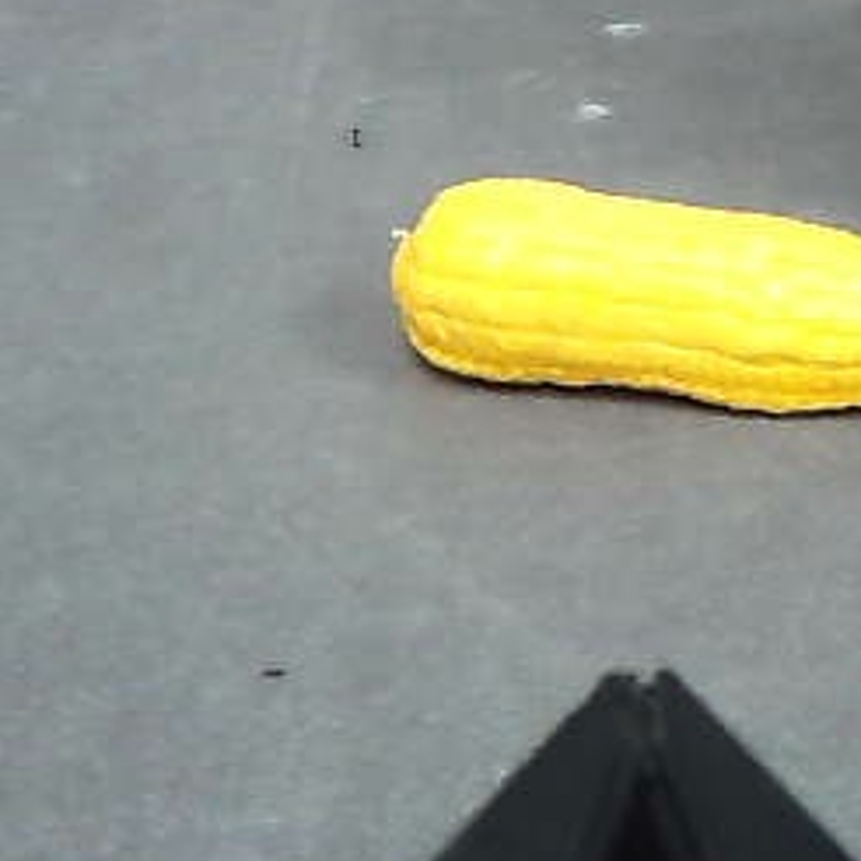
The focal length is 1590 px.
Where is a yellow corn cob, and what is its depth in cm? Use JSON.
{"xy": [530, 281], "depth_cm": 35.7}
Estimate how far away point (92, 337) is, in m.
0.40
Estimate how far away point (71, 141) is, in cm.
50.4
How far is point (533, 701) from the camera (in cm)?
29.2
